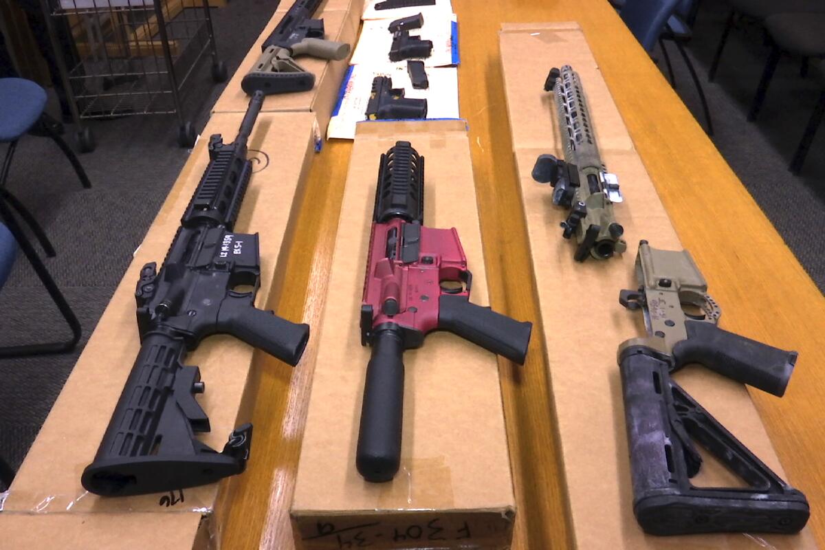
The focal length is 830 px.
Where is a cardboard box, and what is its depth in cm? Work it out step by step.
Pixel: (313, 65)
Edges: (214, 111), (357, 34)
Apparent size = sqrt((357 - 214)^2 + (111 - 34)^2) = 162 px
Physical size ≈ 38.4 cm
Depth = focal length * physical size / apparent size = 830 * 38.4 / 162 = 196.7 cm
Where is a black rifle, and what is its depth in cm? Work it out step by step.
Pixel: (180, 330)
Edges: (147, 491), (259, 92)
Apparent size = sqrt((259 - 147)^2 + (491 - 92)^2) = 414 px
Physical size ≈ 63.9 cm
Depth = focal length * physical size / apparent size = 830 * 63.9 / 414 = 128.1 cm
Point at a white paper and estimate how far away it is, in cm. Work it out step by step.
Pixel: (401, 80)
Edges: (337, 106), (457, 83)
Apparent size = sqrt((457 - 337)^2 + (106 - 83)^2) = 122 px
Physical size ≈ 29.8 cm
Depth = focal length * physical size / apparent size = 830 * 29.8 / 122 = 202.7 cm
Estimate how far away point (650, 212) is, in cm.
152.3
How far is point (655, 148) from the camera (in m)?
1.82
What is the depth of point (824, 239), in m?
2.44
